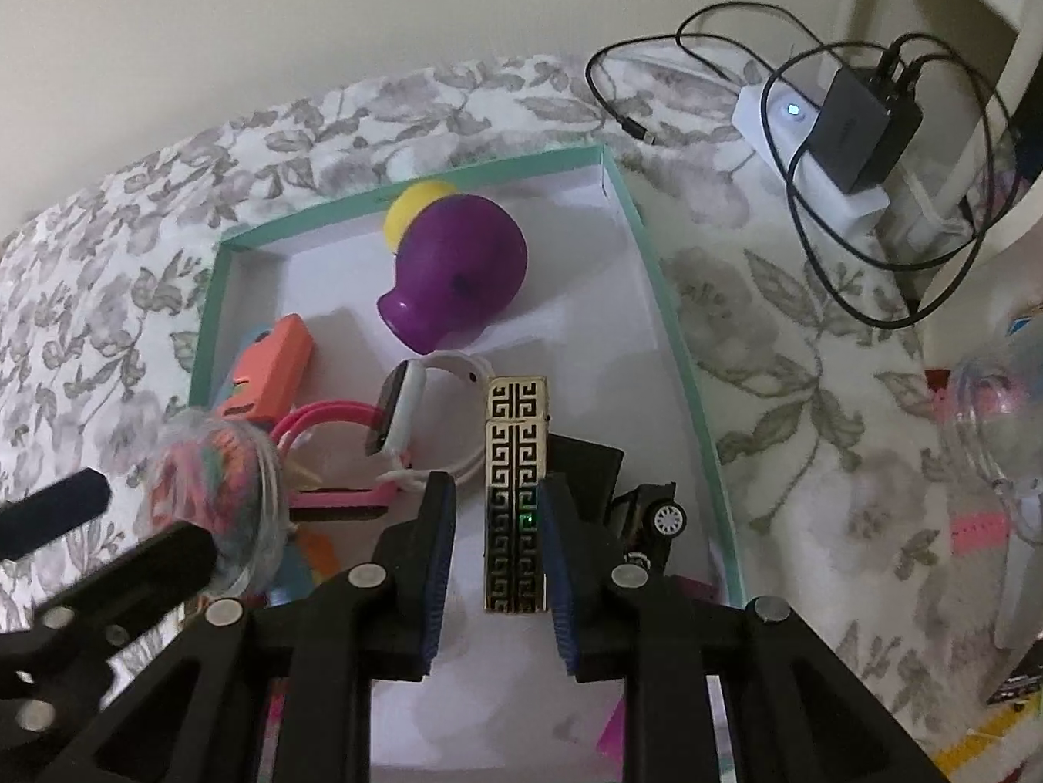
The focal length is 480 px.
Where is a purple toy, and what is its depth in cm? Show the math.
Position in the image: (461, 261)
Opposite edges: (391, 330), (507, 214)
Size in the image = sqrt((507 - 391)^2 + (330 - 214)^2) = 164 px
Actual size: about 6.9 cm
Depth = focal length * actual size / size in the image = 480 * 6.9 / 164 = 20.2 cm
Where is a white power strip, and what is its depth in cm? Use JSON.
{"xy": [790, 119], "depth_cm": 22.0}
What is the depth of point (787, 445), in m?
0.179
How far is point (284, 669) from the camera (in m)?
0.063
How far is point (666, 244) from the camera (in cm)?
23.0
